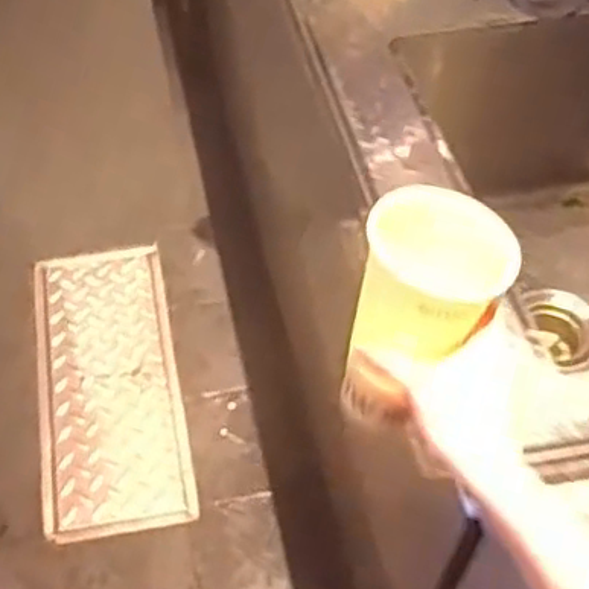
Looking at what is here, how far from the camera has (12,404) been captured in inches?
63.06

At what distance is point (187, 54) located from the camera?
210.7 centimetres

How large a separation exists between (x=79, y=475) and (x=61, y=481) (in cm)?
3.1

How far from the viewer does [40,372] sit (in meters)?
1.624

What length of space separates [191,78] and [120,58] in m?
0.218

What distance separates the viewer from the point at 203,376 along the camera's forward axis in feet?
5.339

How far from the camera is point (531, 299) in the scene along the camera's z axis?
1.118 m

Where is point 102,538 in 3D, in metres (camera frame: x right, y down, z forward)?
(-0.303, 0.377, 1.432)

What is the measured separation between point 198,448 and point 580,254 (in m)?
0.711

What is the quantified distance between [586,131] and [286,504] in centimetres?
80.1

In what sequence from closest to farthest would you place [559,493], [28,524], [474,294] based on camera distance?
[474,294] < [559,493] < [28,524]

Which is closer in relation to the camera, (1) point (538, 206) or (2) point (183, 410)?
(1) point (538, 206)

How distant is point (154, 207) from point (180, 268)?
202mm

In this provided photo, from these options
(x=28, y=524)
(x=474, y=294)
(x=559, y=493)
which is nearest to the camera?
(x=474, y=294)

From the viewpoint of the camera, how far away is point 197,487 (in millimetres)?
1499

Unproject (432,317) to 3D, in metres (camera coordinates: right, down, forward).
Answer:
(0.079, 0.012, 0.526)

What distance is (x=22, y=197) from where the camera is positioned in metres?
1.902

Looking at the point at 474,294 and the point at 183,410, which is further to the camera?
the point at 183,410

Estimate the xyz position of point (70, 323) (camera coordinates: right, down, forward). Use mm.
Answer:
(-426, 53, 1685)

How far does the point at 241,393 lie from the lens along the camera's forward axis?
1.605 meters

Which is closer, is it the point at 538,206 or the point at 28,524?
the point at 538,206

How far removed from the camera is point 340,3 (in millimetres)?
1004

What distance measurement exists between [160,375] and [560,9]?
94.4 centimetres
